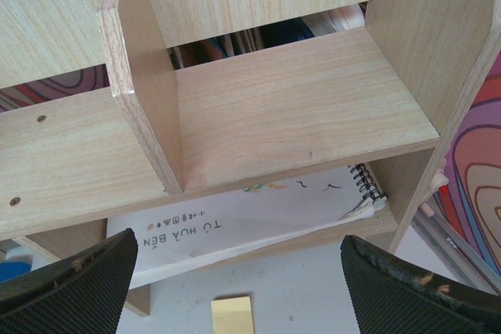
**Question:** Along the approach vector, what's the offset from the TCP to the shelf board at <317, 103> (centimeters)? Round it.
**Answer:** 14 cm

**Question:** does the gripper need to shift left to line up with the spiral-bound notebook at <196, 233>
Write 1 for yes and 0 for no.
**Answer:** 1

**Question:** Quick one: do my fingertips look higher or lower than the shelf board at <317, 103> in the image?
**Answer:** lower

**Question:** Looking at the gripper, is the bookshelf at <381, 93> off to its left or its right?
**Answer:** right

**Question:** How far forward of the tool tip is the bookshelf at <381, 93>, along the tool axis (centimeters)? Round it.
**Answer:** 14 cm

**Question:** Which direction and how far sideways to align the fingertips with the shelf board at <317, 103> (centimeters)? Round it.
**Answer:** right by 6 cm

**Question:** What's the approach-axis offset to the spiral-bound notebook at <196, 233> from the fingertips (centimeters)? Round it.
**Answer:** 11 cm

